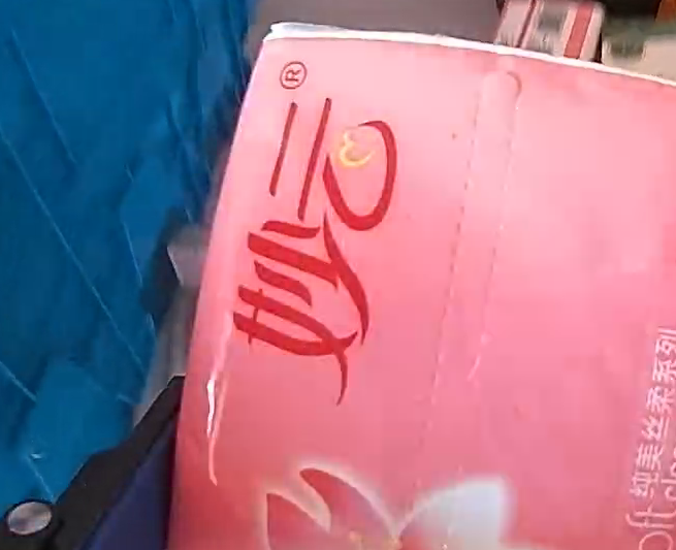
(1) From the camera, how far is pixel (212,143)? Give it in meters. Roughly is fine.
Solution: around 0.40 meters
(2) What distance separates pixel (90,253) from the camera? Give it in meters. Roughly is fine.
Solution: around 0.27 meters
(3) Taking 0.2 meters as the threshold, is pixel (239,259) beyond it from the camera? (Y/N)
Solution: N
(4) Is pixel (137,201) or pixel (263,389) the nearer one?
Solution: pixel (263,389)
